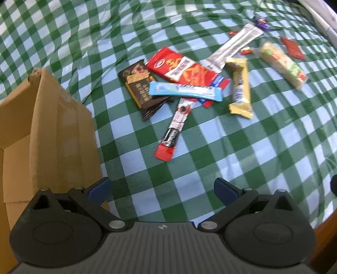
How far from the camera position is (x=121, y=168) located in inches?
8.24

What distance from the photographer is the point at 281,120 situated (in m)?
0.191

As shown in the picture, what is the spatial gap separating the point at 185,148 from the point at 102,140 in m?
0.125

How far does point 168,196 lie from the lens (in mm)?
188

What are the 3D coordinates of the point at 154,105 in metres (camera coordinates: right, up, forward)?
(-0.014, 0.050, 0.218)

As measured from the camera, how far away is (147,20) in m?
0.294

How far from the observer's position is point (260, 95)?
0.211 meters

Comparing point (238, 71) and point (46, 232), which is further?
point (238, 71)

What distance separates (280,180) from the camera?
0.165 metres

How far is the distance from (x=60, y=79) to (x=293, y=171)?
48.5 centimetres

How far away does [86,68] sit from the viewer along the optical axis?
10.99 inches

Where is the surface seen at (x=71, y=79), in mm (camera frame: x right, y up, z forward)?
(-202, 134, 279)

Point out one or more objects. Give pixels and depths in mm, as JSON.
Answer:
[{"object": "snack wrappers", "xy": [185, 71], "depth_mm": 234}, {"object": "brown cardboard box", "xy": [53, 126], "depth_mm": 131}]

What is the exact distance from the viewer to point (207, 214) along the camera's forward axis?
17.1cm

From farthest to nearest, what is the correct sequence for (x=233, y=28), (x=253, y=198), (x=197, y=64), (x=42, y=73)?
(x=233, y=28) > (x=197, y=64) > (x=42, y=73) > (x=253, y=198)

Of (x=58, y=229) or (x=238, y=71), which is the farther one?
(x=238, y=71)

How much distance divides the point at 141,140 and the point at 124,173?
51mm

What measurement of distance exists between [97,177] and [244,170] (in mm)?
194
